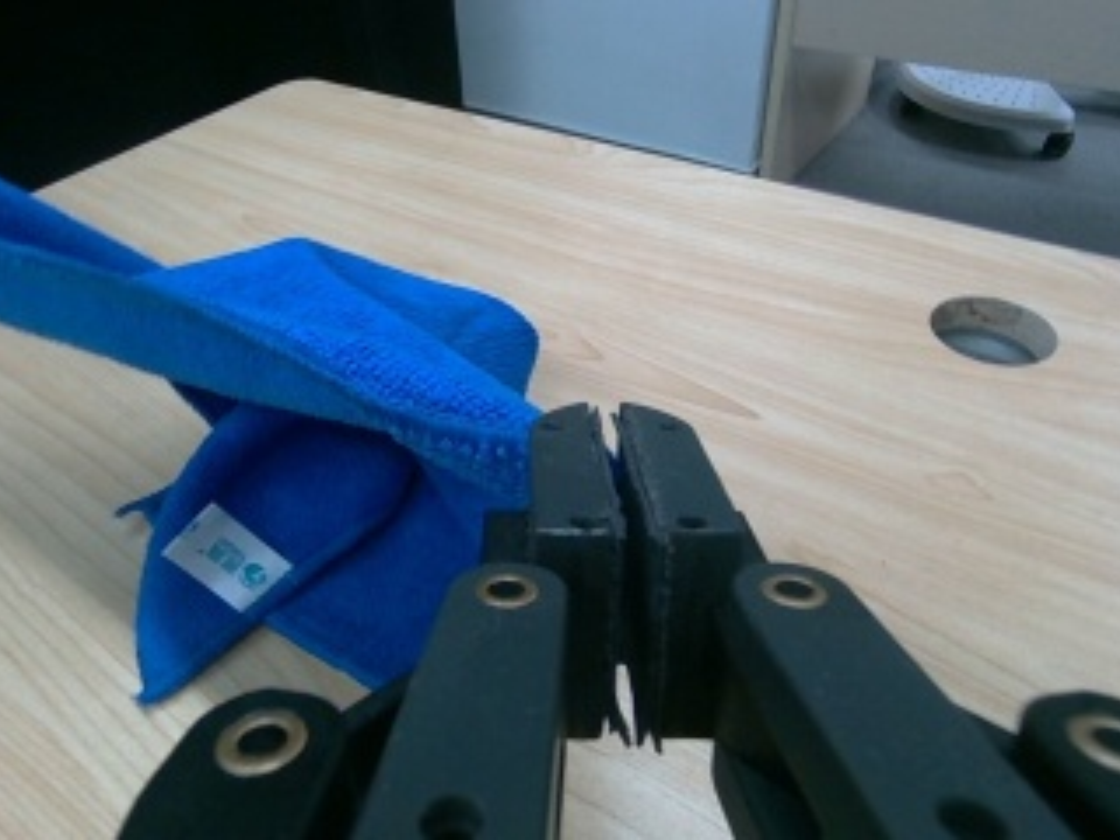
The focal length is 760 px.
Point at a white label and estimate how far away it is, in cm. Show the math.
Pixel: (215, 551)
Edges: (186, 527), (266, 589)
Size in the image = √((266 − 186)² + (589 − 527)²) = 101 px
Actual size ≈ 3.4 cm
Distance = focal length × actual size / size in the image = 760 × 3.4 / 101 = 25.6 cm
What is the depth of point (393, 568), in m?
0.243
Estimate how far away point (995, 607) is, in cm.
23.1
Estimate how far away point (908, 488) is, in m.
0.267
